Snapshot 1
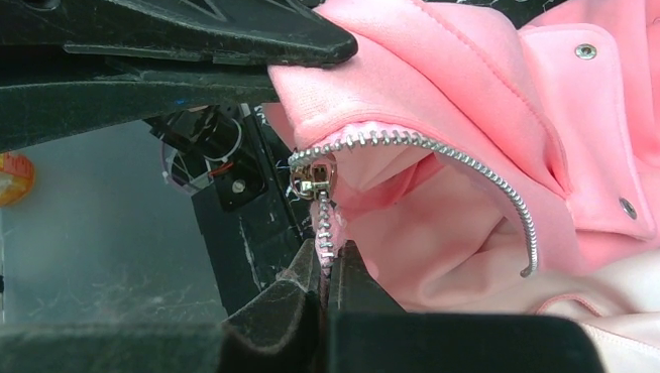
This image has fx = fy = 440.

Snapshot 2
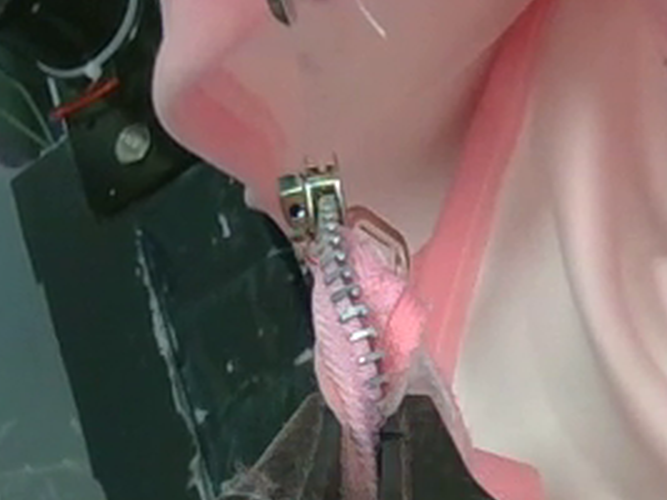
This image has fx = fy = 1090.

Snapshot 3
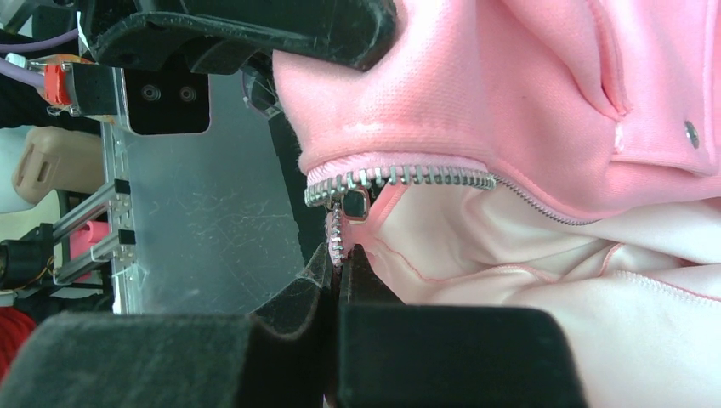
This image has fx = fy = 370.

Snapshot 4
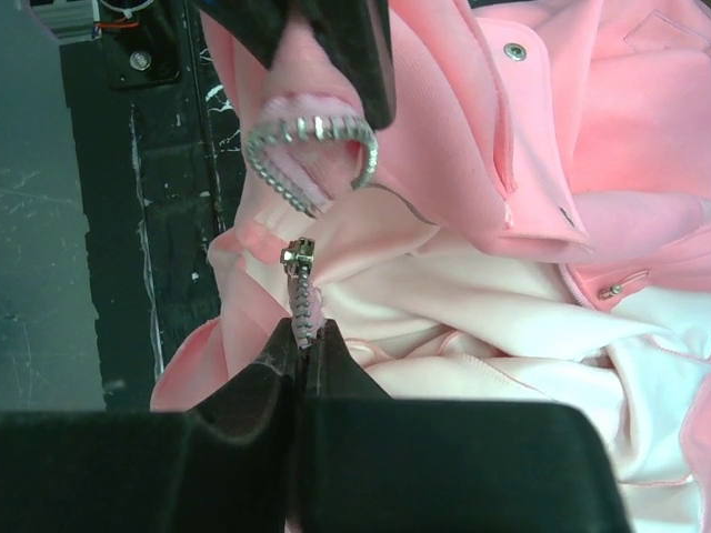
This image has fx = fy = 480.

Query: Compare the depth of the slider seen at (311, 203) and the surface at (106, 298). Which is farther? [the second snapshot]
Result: The surface at (106, 298)
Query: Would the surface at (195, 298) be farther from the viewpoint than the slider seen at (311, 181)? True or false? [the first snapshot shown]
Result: True
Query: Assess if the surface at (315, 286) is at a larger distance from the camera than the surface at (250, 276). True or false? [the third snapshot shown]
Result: False
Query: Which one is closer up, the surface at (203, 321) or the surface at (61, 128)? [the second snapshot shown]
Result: The surface at (203, 321)
